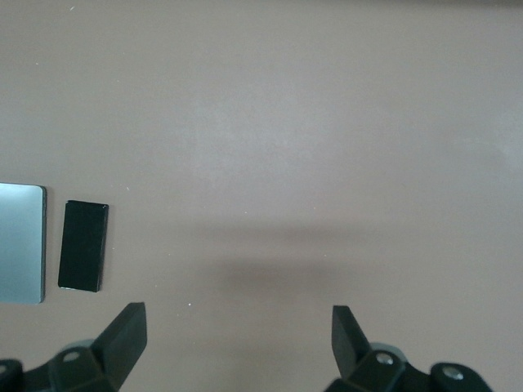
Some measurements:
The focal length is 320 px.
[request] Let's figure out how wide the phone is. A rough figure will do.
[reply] 74 mm
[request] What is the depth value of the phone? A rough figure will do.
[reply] 551 mm
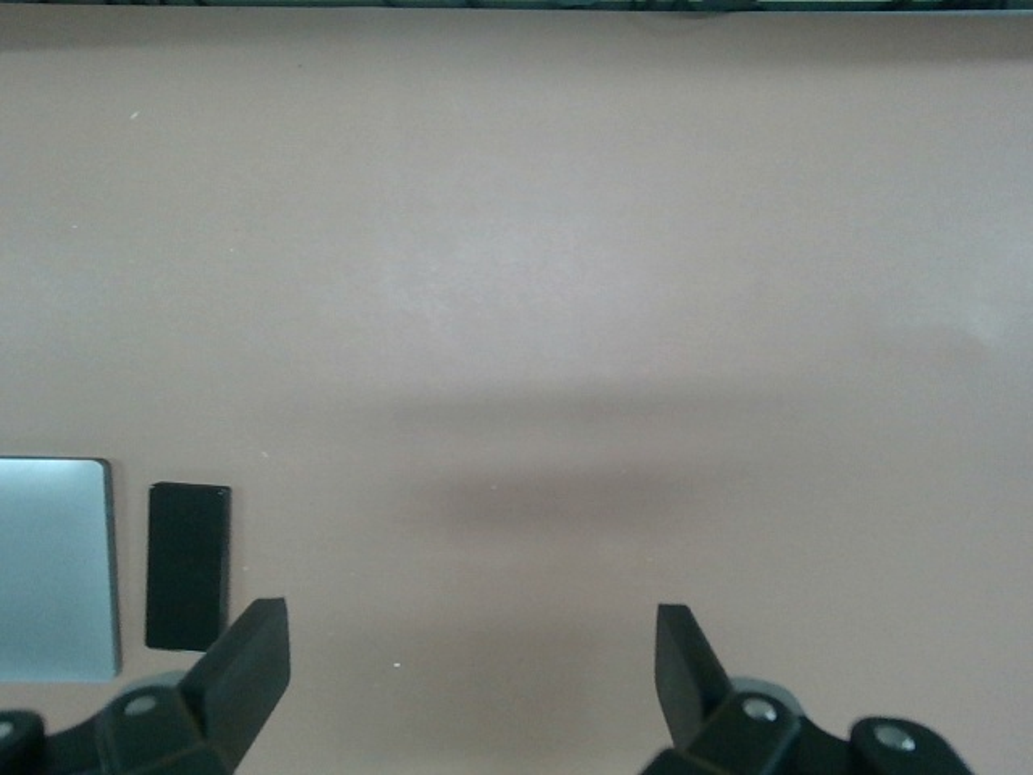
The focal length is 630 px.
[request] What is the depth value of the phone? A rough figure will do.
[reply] 570 mm
